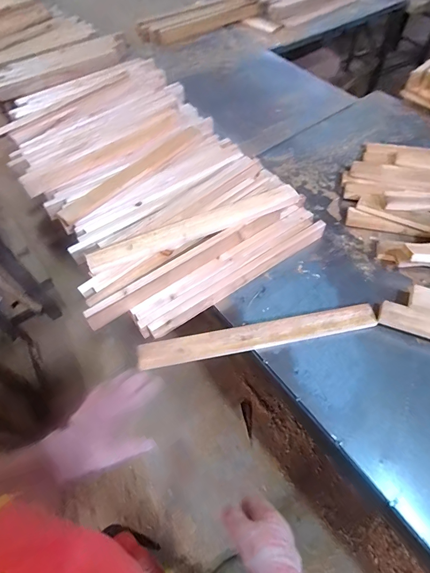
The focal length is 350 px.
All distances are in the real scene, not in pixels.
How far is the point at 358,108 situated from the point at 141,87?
0.762 metres

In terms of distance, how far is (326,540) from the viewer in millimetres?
1184

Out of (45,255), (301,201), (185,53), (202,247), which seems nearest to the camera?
(202,247)

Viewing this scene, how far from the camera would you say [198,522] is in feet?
3.978

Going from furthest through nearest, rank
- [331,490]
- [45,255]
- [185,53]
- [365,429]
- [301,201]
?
[45,255]
[185,53]
[331,490]
[301,201]
[365,429]

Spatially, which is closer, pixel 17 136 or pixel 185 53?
pixel 17 136

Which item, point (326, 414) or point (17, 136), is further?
point (17, 136)

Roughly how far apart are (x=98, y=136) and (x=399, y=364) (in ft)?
3.259

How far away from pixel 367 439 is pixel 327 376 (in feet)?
0.426

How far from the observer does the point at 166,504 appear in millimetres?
1246

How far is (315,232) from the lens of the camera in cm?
85.6

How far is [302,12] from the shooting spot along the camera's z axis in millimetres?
1684

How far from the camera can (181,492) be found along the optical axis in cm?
126.8

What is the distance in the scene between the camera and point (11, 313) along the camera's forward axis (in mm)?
1514

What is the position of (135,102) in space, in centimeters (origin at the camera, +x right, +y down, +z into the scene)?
(-26.5, -60.9, 115.4)

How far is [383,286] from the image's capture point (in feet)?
2.630

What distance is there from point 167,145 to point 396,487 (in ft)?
3.303

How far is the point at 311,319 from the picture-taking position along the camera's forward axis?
2.432 ft

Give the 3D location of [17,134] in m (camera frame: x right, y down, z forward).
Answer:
(-0.636, -0.489, 1.120)

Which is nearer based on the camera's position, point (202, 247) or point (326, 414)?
point (326, 414)

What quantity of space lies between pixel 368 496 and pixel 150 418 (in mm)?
833

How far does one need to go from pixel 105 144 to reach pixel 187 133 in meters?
0.254

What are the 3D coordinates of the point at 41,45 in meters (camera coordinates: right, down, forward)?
(-0.764, -1.063, 1.533)
